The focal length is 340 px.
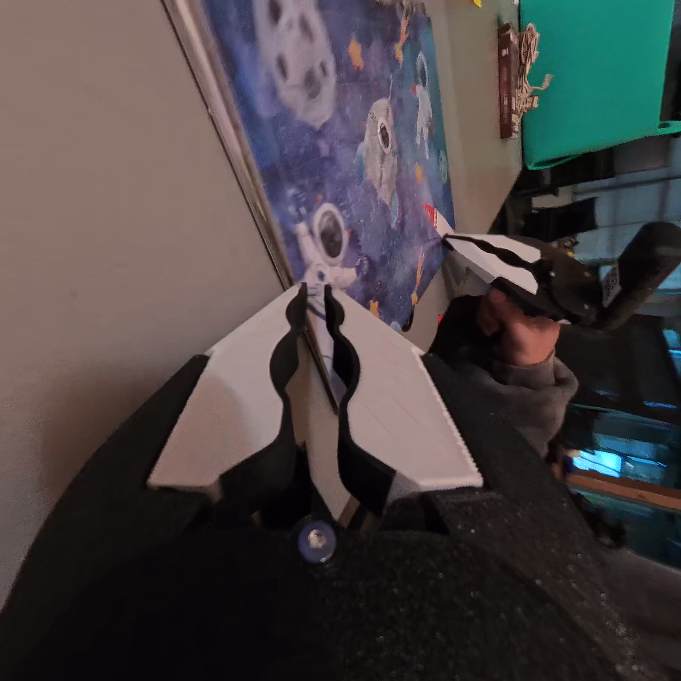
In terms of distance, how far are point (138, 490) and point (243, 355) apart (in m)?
0.041

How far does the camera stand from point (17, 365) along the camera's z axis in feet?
0.281

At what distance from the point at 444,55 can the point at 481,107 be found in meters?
0.185

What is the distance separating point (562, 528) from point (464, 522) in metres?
0.016

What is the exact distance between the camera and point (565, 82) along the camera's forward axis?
0.776 m

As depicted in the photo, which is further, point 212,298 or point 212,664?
point 212,298

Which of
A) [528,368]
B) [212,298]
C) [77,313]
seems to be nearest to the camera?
[77,313]

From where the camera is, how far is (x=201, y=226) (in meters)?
0.126

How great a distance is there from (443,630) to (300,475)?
0.471ft

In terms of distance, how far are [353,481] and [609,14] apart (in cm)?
108.7

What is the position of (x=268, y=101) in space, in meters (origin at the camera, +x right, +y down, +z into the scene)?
(-0.033, -0.111, 0.148)

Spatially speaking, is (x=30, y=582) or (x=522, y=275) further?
(x=522, y=275)

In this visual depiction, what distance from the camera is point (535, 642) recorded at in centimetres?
4.6

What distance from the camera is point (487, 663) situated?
4.4 cm

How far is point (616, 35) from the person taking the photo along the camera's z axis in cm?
70.3

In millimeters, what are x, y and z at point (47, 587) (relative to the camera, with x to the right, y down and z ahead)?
(-43, 36, 50)

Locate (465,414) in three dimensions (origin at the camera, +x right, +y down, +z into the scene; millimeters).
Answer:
(28, 16, 81)

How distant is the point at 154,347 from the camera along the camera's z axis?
4.55 inches

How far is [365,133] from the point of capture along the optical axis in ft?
0.721

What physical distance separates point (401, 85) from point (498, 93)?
19.63 inches

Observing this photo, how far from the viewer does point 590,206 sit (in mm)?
3604

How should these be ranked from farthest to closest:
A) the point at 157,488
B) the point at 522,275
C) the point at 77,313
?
the point at 522,275 > the point at 77,313 > the point at 157,488

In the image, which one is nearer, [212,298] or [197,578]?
[197,578]
